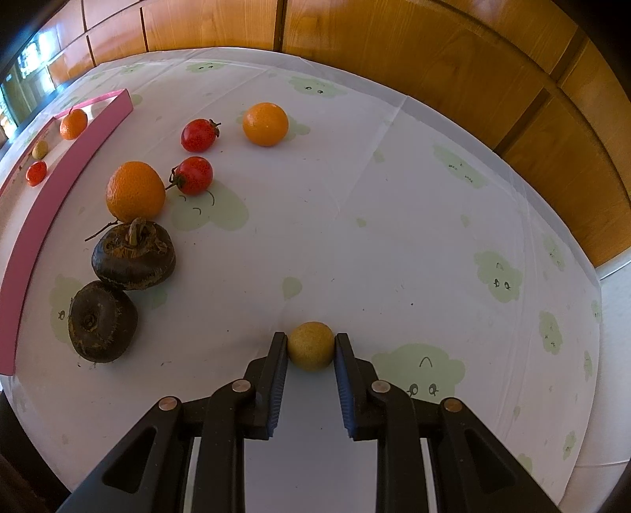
The surface at column 388, row 360 lies at roughly 125 millimetres from the camera.
The small yellow-brown fruit at pixel column 310, row 345 and the surface at column 388, row 360 are 50 millimetres apart.
The small yellow-brown fruit at pixel column 310, row 345 lies at roughly 107 millimetres from the camera.
Looking at the surface at column 131, row 314 and the surface at column 202, row 229, the camera sits closer to the surface at column 131, row 314.
